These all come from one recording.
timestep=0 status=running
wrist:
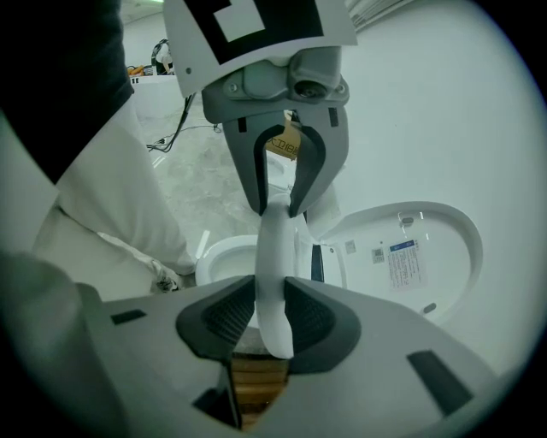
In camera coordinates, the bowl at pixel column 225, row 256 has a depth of twenty inches.
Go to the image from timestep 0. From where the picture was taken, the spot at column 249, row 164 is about four inches away.
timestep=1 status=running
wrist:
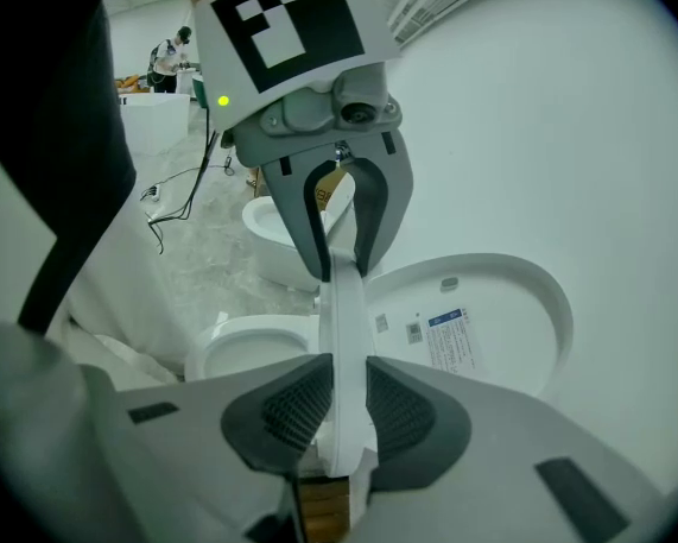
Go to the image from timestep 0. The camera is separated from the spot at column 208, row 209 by thirty-eight inches.
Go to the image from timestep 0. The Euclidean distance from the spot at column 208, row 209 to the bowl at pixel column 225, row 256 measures twenty-two inches.
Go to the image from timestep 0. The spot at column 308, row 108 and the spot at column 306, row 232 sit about twenty-three inches from each other.
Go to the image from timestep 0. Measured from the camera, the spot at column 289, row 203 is six inches away.
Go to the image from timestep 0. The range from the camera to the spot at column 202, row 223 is thirty-five inches.
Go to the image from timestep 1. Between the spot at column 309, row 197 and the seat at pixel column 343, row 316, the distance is three inches.
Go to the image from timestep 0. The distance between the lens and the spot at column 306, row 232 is twenty-four inches.
